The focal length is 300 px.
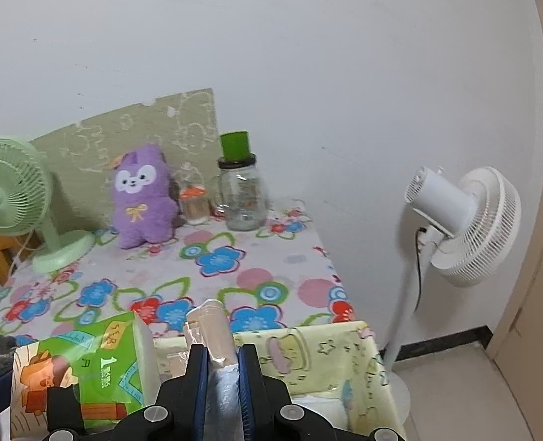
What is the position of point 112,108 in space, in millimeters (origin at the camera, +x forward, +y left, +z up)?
(593, 341, 272)

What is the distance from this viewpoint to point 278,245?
0.536 metres

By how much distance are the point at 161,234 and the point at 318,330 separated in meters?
0.445

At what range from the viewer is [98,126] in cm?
60.3

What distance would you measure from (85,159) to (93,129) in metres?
0.078

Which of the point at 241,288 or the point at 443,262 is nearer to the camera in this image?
the point at 241,288

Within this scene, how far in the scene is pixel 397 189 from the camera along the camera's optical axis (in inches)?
29.67

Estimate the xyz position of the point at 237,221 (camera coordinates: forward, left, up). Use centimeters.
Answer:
(59.0, 6.6, -0.2)

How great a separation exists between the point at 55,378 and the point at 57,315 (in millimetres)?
404

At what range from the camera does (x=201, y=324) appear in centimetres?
12.4

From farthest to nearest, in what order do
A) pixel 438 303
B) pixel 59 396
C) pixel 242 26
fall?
pixel 438 303 → pixel 242 26 → pixel 59 396

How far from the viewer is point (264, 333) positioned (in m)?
0.219

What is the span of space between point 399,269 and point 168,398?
0.892 meters

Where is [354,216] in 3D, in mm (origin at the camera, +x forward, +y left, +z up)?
(773, -214, 17)

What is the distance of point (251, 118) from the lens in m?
0.650

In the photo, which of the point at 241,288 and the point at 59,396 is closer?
the point at 59,396

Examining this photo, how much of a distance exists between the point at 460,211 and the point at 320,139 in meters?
0.352

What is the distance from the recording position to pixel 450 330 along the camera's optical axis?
41.98 inches

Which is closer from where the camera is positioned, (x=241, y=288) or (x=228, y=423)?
(x=228, y=423)

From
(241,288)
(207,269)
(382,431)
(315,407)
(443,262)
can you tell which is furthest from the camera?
(443,262)

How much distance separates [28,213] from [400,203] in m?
0.868

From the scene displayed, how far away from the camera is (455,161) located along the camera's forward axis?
73.1 centimetres

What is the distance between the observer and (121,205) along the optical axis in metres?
0.569
